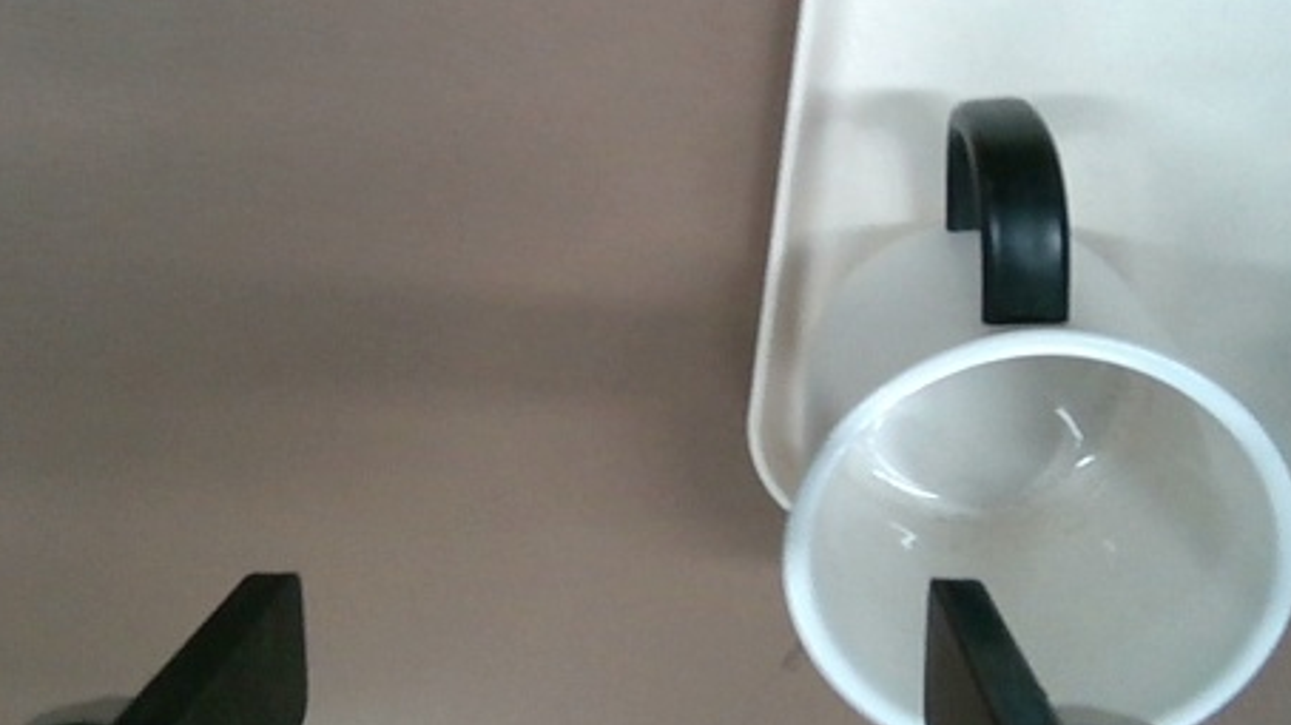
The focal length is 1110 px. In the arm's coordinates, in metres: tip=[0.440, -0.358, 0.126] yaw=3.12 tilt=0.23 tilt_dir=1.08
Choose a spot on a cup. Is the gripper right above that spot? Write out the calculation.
Cup: pixel (1047, 524)
Spot straight below the gripper: (695, 314)
Offset right in the image ≈ 0.093 m
Offset up in the image ≈ -0.055 m
Image right, in the arm's axes = (cos(yaw), sin(yaw)) = (cos(3.12), sin(3.12)) = (-1.000, 0.022)
Image up, in the arm's axes = (-sin(yaw), cos(yaw)) = (-0.022, -1.000)
Move = offset right × image right + offset up × image up = 0.093 × (-1.000, 0.022) + (-0.055) × (-0.022, -1.000) = (-0.092, 0.057) m
Goal = tip + move = (0.440, -0.358) + (-0.092, 0.057) = (0.348, -0.301) m
Length of the move = √((-0.092)² + 0.057²) = 0.108 m
Lined up (within 0.02 m)? 0.108 ≥ 0.02, so no
